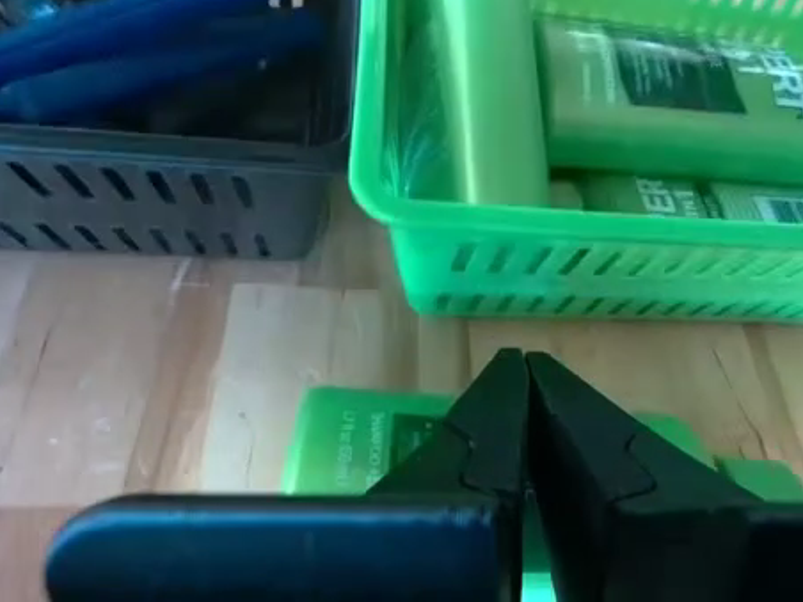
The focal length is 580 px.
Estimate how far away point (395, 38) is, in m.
0.114
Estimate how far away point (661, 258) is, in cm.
10.9
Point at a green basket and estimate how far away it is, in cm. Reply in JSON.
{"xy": [494, 261], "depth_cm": 10.6}
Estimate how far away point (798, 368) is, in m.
0.155
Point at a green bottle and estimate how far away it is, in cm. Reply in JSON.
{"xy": [668, 103], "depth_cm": 12.9}
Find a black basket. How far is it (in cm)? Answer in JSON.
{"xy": [6, 185], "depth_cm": 9.9}
